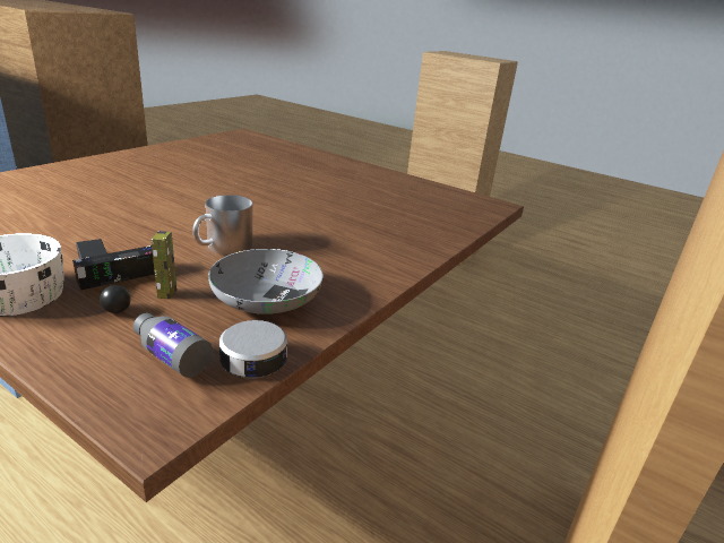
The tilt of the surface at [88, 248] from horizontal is 0 deg.
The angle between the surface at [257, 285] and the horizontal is 1 deg.
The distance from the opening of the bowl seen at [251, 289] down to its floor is 1.5in.
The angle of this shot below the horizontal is 28 deg.
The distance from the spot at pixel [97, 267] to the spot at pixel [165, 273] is 4.5in.
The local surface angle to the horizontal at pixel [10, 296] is 84 deg.
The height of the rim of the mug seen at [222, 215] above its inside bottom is 3.0in.
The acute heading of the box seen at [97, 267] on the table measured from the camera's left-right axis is 37 deg.
